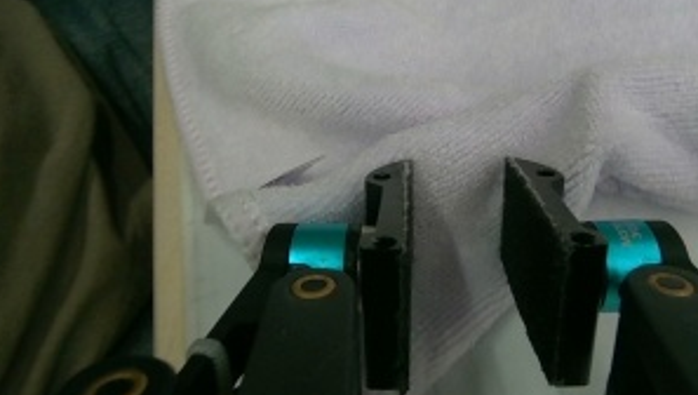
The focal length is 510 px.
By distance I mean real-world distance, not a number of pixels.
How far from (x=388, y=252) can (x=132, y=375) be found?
0.035 m

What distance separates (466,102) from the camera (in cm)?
11.6

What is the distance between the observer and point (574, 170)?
0.096 m

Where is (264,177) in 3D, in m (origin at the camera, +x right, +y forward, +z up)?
(-0.019, 0.123, 0.005)

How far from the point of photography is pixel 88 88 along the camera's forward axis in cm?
26.1

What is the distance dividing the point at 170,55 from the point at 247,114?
0.136 ft

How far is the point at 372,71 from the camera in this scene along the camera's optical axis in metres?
0.138

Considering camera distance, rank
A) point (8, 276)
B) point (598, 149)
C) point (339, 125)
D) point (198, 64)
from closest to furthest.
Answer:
1. point (598, 149)
2. point (339, 125)
3. point (198, 64)
4. point (8, 276)

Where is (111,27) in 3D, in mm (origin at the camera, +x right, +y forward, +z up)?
(-133, 302, 97)

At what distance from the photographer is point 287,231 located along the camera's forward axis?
0.284 feet

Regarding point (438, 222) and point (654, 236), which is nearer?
point (654, 236)

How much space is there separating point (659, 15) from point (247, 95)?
0.364 ft

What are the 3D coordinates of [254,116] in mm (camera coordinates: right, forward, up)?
(-23, 133, 21)

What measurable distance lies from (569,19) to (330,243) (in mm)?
98

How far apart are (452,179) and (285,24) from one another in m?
0.074

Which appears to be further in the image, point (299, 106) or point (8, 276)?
point (8, 276)

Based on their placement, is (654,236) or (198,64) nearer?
(654,236)

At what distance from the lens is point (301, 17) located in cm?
14.7

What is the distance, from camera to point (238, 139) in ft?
0.430

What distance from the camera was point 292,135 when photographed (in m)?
0.129

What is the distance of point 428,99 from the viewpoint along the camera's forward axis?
0.382 ft

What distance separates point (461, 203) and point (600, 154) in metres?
0.029

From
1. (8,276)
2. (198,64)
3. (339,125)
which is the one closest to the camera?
(339,125)
